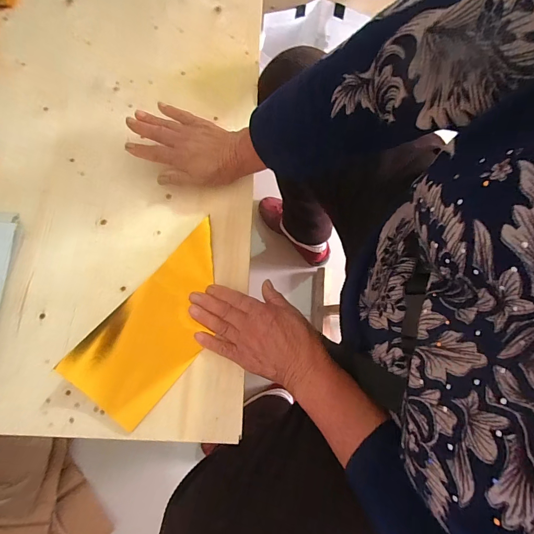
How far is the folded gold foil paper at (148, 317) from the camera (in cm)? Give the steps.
Opposite edges: (58, 375), (210, 223)
True size ≈ 25.8 cm
Apparent size = √((210 - 58)² + (375 - 223)²) = 215 px
Focal length ≈ 320 px
Depth = focal length · true size / apparent size = 320 · 25.8 / 215 = 38.4 cm
